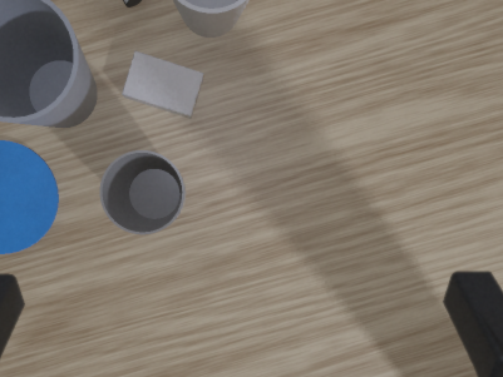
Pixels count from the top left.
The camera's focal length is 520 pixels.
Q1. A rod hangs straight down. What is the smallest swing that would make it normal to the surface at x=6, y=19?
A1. ~84 degrees

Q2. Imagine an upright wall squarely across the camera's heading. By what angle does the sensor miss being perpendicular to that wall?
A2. ~5 degrees

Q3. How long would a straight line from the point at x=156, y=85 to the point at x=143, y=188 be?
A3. ~8.2 cm

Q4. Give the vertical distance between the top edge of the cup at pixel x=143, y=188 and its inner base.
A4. ~8.0 cm

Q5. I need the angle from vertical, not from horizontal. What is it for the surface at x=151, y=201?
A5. ~90 degrees

